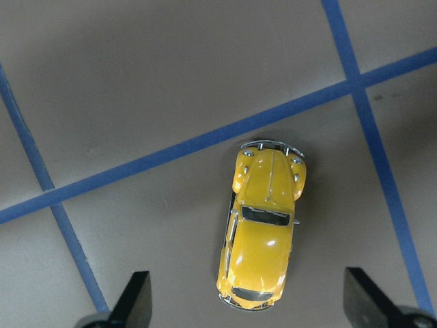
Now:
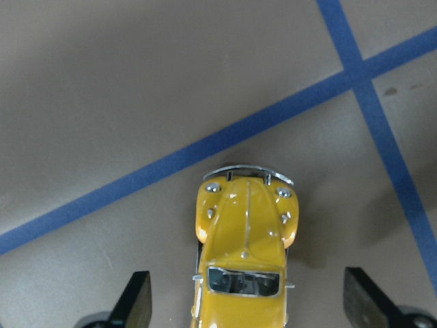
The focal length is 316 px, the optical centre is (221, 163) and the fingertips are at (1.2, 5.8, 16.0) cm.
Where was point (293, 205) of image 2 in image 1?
[303, 170]
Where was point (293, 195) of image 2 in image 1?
[303, 163]
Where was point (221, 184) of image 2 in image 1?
[254, 152]
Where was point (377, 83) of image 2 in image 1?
[369, 91]
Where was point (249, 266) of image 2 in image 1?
[270, 207]
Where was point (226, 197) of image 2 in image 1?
[257, 160]
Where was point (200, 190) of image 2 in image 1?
[239, 154]
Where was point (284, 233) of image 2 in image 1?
[295, 187]
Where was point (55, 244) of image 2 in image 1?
[128, 187]
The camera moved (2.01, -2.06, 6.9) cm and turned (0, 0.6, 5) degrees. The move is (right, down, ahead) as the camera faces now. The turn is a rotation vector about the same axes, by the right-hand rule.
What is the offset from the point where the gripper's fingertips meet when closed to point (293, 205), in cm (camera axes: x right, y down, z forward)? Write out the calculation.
Match in image 1: (303, 170)
Lens distortion: small
With the camera's turn undone = (303, 170) rotated by (0, -0.6, -5) degrees = (300, 163)
Parallax in y = 163 - 205 = -42 px
Pixels from centre = 163 - 163 = 0 px
Depth = (focal length * move down - pixels from centre * move ahead) / parallax = (316 * (-2.06) - 0 * 6.9) / (-42) = (-650.96 - 0) / (-42) = -650.96 / (-42) = 15.5 cm
Right of the camera = (x - centre x) * depth / focal length = (293 - 221) * 15.5 / 316 = 3.5 cm
Down from the camera = (y - centre y) * depth / focal length = (205 - 163) * 15.5 / 316 = 2.1 cm
From the fingertips = (right, down, depth) - fingertips = (3.5, 2.1, 15.5) - (1.2, 5.8, 16.0) = (2.3, -3.7, -0.5) cm
Between the fingers? no
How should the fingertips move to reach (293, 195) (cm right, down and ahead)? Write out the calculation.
Match in image 1: (303, 163)
Lens distortion: small
With the camera's turn undone = (303, 163) rotated by (0, -0.6, -5) degrees = (299, 156)
Parallax in y = 156 - 195 = -39 px
Pixels from centre = 156 - 163 = -7 px
Depth = (focal length * move down - pixels from centre * move ahead) / parallax = (316 * (-2.06) - (-7) * 6.9) / (-39) = (-650.96 - (-48.3)) / (-39) = -602.66 / (-39) = 15.5 cm
Right of the camera = (x - centre x) * depth / focal length = (293 - 221) * 15.5 / 316 = 3.5 cm
Down from the camera = (y - centre y) * depth / focal length = (195 - 163) * 15.5 / 316 = 1.6 cm
From the fingertips = (right, down, depth) - fingertips = (3.5, 1.6, 15.5) - (1.2, 5.8, 16.0) = (2.3, -4.2, -0.5) cm
Between the fingers? no
